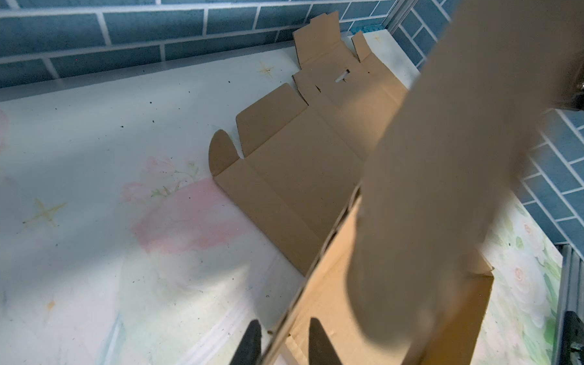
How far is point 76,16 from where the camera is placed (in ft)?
0.754

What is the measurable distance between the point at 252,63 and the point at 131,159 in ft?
0.776

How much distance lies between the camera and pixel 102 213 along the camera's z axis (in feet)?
0.662

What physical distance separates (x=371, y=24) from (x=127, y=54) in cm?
61.3

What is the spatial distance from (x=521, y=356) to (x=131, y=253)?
60.1 centimetres

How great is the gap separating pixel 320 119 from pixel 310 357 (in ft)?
1.143

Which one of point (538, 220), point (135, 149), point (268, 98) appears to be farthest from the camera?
point (538, 220)

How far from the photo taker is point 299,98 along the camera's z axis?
0.367 m

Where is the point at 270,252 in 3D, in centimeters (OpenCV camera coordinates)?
(-2.6, 7.9, 25.3)

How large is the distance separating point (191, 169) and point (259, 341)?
0.219 meters

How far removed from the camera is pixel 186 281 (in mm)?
206

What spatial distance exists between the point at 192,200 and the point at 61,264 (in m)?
0.119

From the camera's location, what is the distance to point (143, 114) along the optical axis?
260mm

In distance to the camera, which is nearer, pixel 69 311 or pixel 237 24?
pixel 69 311

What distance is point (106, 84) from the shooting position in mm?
256

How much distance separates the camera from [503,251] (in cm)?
45.9

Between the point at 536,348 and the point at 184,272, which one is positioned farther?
the point at 536,348

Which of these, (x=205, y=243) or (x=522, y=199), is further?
(x=522, y=199)

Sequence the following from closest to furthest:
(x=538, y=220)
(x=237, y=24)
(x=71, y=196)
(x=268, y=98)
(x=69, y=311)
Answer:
1. (x=69, y=311)
2. (x=71, y=196)
3. (x=268, y=98)
4. (x=237, y=24)
5. (x=538, y=220)

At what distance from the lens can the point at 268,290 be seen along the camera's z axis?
235mm

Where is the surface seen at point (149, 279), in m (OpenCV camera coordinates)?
(-0.136, 0.086, 0.195)

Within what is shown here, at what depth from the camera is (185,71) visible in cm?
31.0

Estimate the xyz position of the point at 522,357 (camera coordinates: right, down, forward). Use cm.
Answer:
(38.9, 27.5, 36.0)
